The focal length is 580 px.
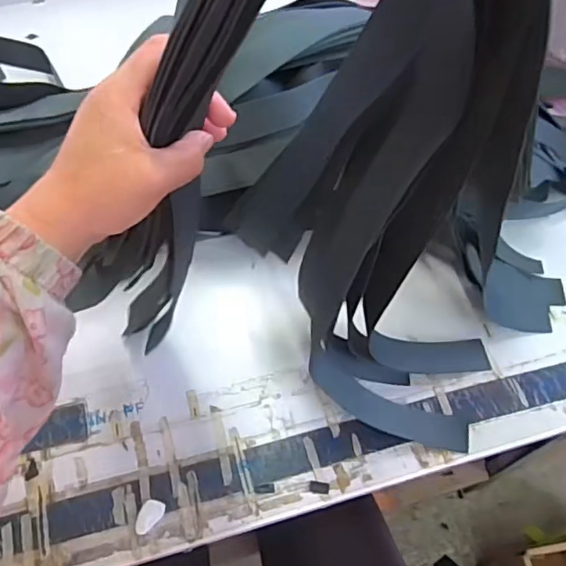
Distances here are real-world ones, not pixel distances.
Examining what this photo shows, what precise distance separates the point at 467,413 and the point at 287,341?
208 millimetres

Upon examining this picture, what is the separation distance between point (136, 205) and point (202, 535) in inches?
14.32

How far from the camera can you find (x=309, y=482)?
572mm

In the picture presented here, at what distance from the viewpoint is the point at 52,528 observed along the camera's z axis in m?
0.544

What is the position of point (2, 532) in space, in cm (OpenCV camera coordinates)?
(-26.5, 23.6, 53.8)

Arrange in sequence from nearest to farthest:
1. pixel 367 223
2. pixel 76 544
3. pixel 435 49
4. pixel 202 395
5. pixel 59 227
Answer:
pixel 435 49, pixel 59 227, pixel 367 223, pixel 76 544, pixel 202 395

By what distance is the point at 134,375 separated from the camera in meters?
0.625

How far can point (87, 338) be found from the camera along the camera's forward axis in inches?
24.93

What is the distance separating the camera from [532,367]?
25.00 inches

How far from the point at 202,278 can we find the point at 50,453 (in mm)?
249

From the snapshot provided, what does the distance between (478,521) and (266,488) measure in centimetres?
84.1

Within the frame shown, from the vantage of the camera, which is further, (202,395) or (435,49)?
(202,395)

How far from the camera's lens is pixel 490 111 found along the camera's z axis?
0.282m

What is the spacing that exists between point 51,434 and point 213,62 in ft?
1.505

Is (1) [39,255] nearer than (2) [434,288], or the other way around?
(1) [39,255]

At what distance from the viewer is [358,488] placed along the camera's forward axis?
0.571 metres

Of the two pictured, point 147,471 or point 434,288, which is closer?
point 147,471

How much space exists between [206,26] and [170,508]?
17.87 inches

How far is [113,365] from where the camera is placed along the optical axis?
62.8 cm

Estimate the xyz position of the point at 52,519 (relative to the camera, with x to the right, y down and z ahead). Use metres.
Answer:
(-0.222, 0.228, 0.549)

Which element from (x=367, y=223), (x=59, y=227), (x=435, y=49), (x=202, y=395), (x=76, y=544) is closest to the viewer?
(x=435, y=49)

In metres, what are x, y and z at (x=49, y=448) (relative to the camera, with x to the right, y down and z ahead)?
(-0.237, 0.168, 0.580)

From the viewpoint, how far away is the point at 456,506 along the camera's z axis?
4.039 feet
